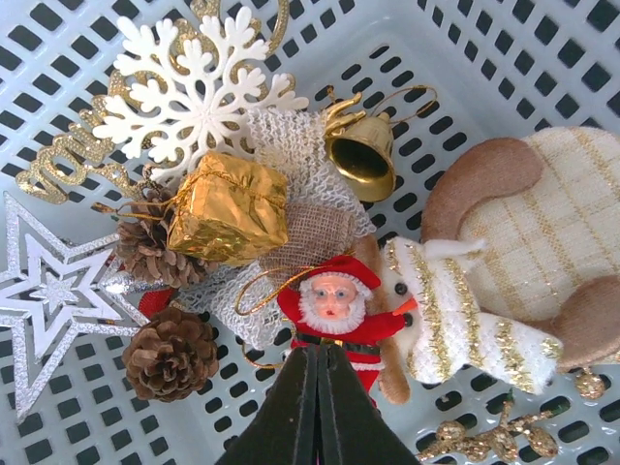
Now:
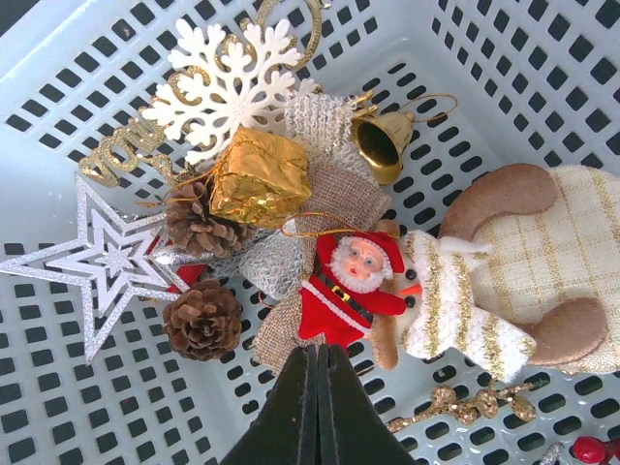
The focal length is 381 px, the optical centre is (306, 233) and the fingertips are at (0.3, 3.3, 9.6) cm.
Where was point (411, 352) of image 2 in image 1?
[421, 378]
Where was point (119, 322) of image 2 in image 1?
[72, 360]
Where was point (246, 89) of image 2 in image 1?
[210, 92]
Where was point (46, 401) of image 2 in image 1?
out of view
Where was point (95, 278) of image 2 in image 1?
[30, 316]
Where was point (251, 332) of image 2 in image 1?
[229, 359]
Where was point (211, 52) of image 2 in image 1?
[164, 53]
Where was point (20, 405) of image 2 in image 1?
out of view
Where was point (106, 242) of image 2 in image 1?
[43, 272]
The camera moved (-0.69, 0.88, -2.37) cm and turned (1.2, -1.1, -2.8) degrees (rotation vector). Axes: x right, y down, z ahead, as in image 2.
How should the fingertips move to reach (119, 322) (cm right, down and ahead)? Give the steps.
In image 1: (72, 360)
Lens distortion: small
With the camera's turn undone = (72, 360) rotated by (-1.2, 1.1, 2.8) degrees = (74, 356)
Disparity in x = 74 - 119 = -45 px
Pixels from centre = 74 - 306 = -232 px
Depth = (focal length × move right - pixels from centre × move ahead) / disparity = (381 × (-0.69) - (-232) × (-2.37)) / (-45) = (-262.89 - 549.84) / (-45) = -812.73 / (-45) = 18.1 cm
Right of the camera = (x - centre x) × depth / focal length = (119 - 306) × 18.1 / 381 = -8.9 cm
Down from the camera = (y - centre y) × depth / focal length = (322 - 233) × 18.1 / 381 = 4.2 cm
Offset = (right, down, depth) - fingertips = (-8.9, 4.2, 18.1) - (0.3, 3.3, 9.6) = (-9.2, 0.9, 8.5) cm
Between the fingers? no
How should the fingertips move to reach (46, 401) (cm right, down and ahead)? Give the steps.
In image 1: out of view, so can't triangulate
Estimated depth ≈ 14.6 cm
Right of the camera ≈ -10.1 cm
Down from the camera ≈ 6.5 cm
Offset = (right, down, depth) - fingertips = (-10.1, 6.5, 14.6) - (0.3, 3.3, 9.6) = (-10.4, 3.2, 5.0) cm
Between the fingers? no
